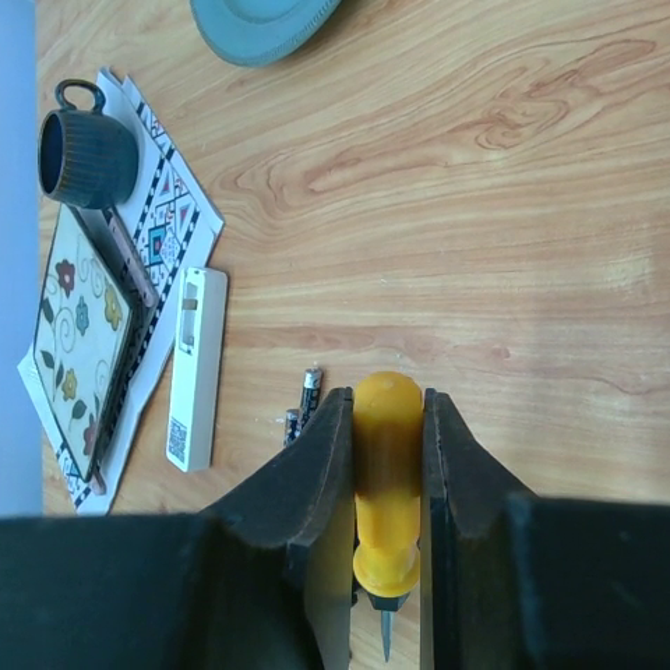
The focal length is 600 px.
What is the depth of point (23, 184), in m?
0.772
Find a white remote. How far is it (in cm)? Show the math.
Position in the image: (201, 286)
Opposite edges: (190, 470), (202, 268)
Apparent span = sqrt((202 - 190)**2 + (470 - 268)**2) = 202 px
Actual span ~ 14.8 cm
Distance from the camera = focal length * actual span / apparent span = 600 * 14.8 / 202 = 44.0 cm
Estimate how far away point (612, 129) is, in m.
0.230
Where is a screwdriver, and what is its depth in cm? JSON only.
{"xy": [385, 411], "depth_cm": 12.7}
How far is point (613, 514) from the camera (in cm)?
3.4
